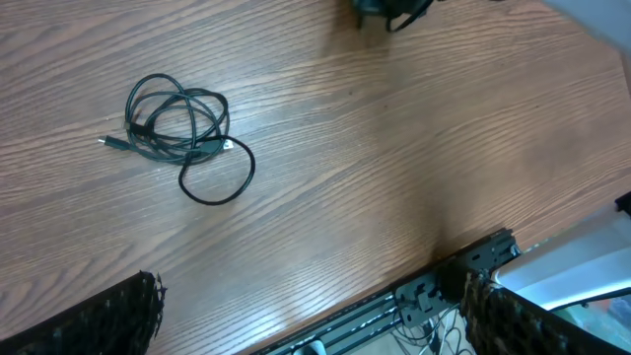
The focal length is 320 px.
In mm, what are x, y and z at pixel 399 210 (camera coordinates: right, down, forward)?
(134, 52, 518)

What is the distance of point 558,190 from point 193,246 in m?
0.663

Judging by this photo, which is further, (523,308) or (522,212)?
(522,212)

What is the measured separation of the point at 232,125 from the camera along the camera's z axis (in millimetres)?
445

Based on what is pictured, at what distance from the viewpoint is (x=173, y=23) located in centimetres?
42.3

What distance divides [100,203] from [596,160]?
0.879m

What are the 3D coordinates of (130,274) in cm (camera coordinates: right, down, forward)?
(-24.0, 12.5, 41.0)

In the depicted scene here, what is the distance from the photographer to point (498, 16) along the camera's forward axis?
57.3 centimetres

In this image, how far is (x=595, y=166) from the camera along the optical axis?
0.643 m

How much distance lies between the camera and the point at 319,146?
0.480 m

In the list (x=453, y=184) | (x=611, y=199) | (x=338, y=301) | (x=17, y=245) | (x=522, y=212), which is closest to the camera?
(x=17, y=245)

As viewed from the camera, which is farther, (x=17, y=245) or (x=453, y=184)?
(x=453, y=184)

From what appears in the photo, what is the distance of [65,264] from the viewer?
1.277ft

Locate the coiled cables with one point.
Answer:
[175, 136]

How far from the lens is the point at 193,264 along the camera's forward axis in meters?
0.431

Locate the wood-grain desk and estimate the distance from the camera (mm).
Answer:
(394, 147), 515 mm

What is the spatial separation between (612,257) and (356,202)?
0.303m

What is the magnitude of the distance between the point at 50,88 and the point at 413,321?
23.13 inches

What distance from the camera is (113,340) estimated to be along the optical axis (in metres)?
0.079
